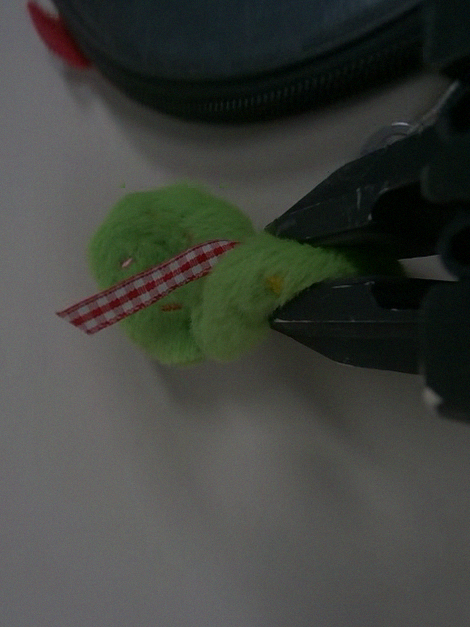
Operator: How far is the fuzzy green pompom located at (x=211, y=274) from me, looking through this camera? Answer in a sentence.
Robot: That's 88 millimeters.
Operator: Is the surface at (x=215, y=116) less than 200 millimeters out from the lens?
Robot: yes
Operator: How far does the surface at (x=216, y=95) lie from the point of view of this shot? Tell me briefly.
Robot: 116 millimeters from the camera.
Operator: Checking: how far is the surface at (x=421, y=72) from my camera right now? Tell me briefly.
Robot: Depth: 99 millimeters.
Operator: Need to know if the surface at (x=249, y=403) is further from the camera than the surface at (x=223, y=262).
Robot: yes
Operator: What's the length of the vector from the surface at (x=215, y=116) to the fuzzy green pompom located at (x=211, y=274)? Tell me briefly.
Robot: Just about 62 millimeters.
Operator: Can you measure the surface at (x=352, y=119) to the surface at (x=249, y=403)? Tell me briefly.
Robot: ~85 millimeters
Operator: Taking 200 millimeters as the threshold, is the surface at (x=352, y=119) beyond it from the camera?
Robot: no
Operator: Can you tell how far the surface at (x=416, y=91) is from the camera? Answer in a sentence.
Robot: The camera is 99 millimeters from the surface at (x=416, y=91).
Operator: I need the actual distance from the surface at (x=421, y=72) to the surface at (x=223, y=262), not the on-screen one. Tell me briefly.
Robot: Around 73 millimeters.
